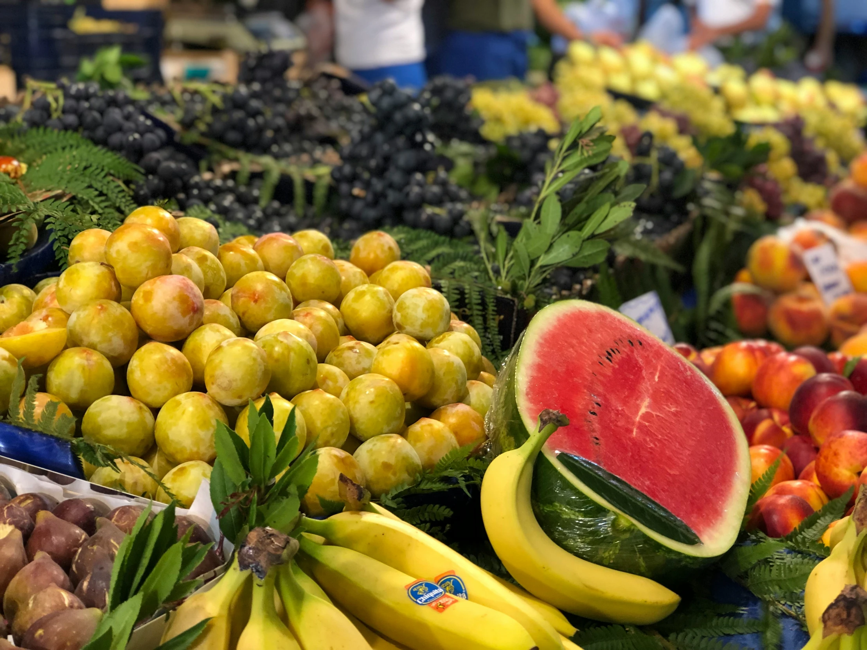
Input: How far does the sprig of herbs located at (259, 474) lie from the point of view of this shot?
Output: Approximately 88.2 cm
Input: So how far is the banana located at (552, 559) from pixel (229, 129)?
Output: Approximately 106.8 cm
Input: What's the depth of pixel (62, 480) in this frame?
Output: Approximately 95.2 cm
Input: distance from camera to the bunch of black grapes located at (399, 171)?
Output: Approximately 169.0 cm
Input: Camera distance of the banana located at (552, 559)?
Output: Approximately 95.8 cm
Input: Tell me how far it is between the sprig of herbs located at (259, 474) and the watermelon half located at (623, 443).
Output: Approximately 32.9 cm
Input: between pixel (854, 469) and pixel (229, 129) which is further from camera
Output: Pixel (229, 129)
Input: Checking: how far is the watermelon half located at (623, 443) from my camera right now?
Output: Approximately 103.1 cm
